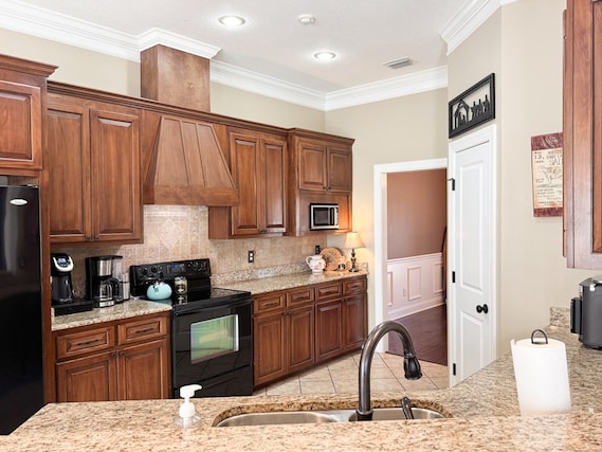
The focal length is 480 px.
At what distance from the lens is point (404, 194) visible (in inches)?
289

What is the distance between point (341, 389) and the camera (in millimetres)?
4318

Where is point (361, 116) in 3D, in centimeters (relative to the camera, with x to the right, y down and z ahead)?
(70, -126, 552)

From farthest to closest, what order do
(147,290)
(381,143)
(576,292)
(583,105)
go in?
(381,143) → (147,290) → (576,292) → (583,105)

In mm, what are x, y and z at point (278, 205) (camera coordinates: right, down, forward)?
(-222, -203, 4813)

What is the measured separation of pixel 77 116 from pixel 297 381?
2952 mm

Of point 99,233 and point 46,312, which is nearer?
point 46,312

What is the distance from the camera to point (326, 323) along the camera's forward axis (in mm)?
4954

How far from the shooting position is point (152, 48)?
12.6 feet

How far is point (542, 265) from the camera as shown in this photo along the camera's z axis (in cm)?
273

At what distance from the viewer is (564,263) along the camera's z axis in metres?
2.62

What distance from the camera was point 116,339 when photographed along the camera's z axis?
10.4 feet

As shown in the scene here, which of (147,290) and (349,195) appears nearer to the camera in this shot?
(147,290)

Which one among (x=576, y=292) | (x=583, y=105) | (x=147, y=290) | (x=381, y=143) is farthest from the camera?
(x=381, y=143)

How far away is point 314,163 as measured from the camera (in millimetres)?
5108

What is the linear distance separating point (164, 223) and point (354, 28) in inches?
88.5

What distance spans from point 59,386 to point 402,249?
529 centimetres

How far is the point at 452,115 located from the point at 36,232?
3059 millimetres

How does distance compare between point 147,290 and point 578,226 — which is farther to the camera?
point 147,290

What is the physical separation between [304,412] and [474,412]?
0.54m

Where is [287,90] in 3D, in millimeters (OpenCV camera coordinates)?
(-152, -1513, 5340)

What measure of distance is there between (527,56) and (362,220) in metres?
2.97

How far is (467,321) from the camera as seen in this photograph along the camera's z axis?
11.6 feet
